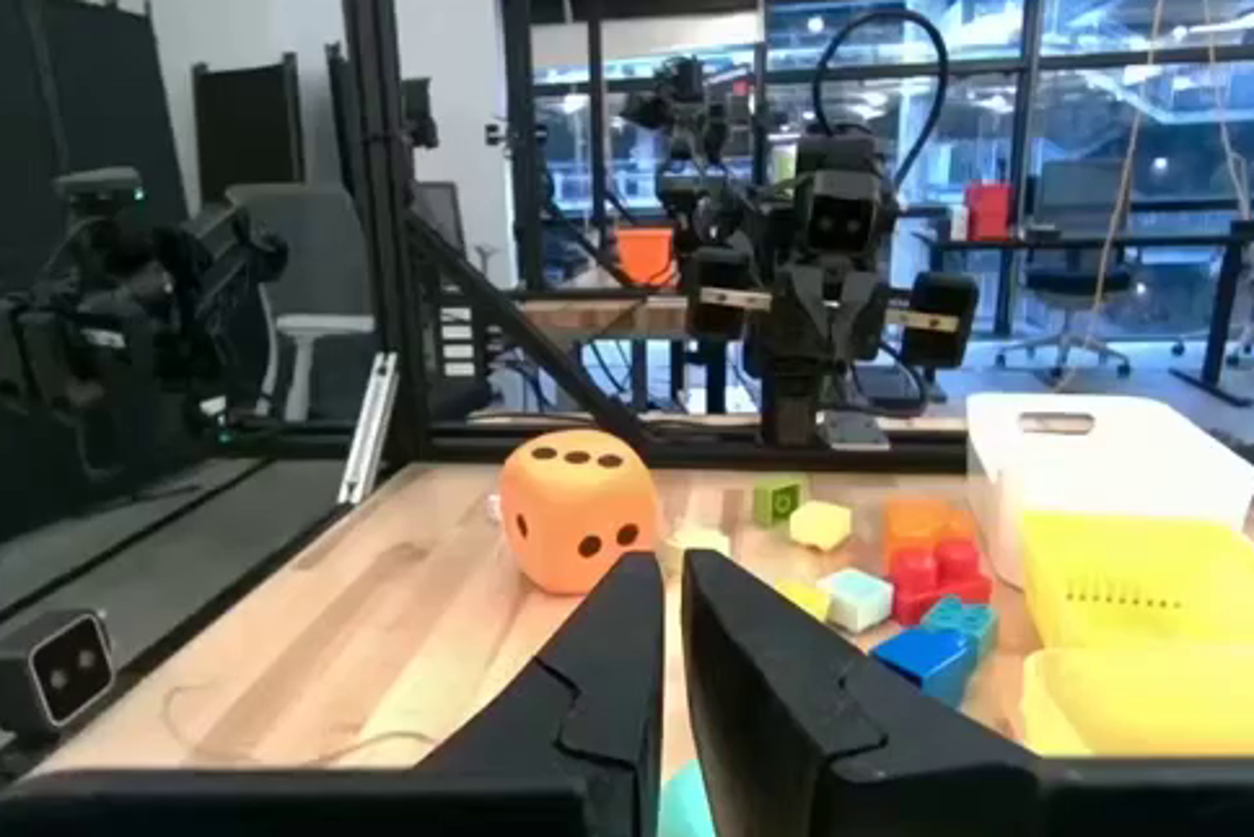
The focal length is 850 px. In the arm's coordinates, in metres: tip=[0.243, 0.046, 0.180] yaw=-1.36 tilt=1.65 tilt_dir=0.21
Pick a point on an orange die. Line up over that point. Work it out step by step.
Orange die: at (573, 506)
Where the gripper would land: below the image
Gap right in the image ≈ -0.040 m
Gap up in the image ≈ 0.386 m
Image right, in the arm's axes = (cos(yaw), sin(yaw)) = (cos(-1.36), sin(-1.36)) = (0.209, -0.978)
Image up, in the arm's axes = (-sin(yaw), cos(yaw)) = (0.978, 0.209)
Move = gap right · image right + gap up · image up = -0.040 · (0.209, -0.978) + 0.386 · (0.978, 0.209) = (0.369, 0.120) m
Target = tip + move = (0.243, 0.046) + (0.369, 0.120) = (0.612, 0.166) m
Length of the move = √(0.369² + 0.120²) = 0.388 m
Lined up before the move (within 0.02 m)? 0.388 ≥ 0.02, so no
